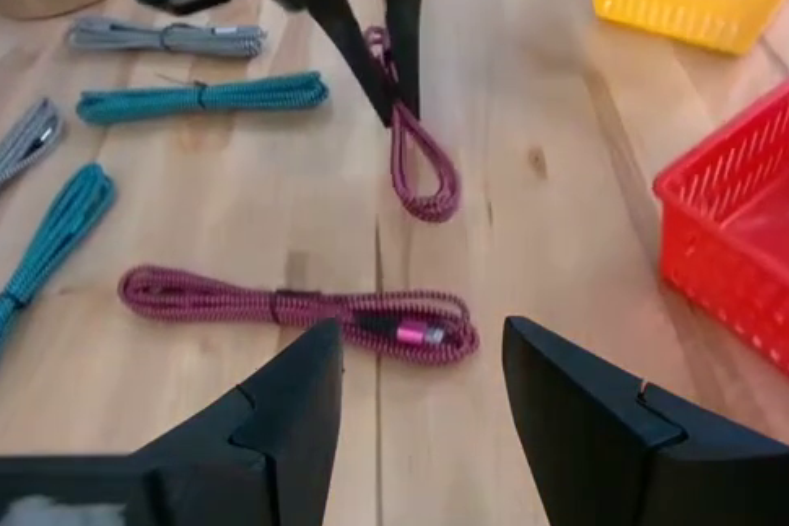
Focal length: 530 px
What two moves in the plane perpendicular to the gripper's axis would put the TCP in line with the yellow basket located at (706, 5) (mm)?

Right 164 mm and up 83 mm

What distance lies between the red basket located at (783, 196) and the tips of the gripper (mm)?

214 mm

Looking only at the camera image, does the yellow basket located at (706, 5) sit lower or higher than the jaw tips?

Higher

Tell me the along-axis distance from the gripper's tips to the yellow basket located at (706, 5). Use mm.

218 mm

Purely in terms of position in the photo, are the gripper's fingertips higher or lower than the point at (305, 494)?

Higher

